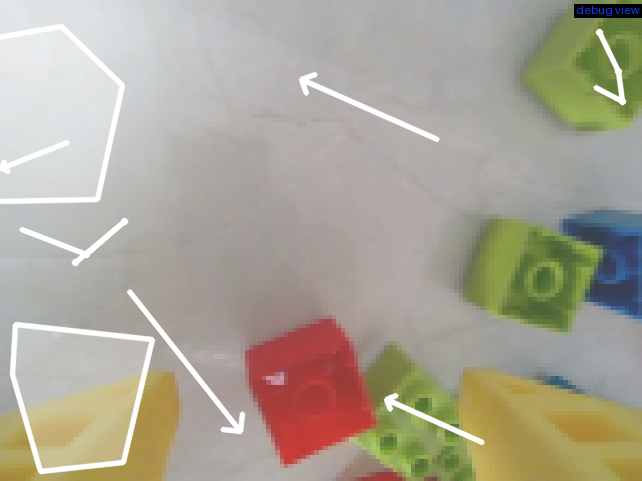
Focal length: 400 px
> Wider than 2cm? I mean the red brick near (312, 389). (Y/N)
Y
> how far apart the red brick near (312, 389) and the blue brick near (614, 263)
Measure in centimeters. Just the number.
11.3
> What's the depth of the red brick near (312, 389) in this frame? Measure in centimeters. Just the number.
11.7
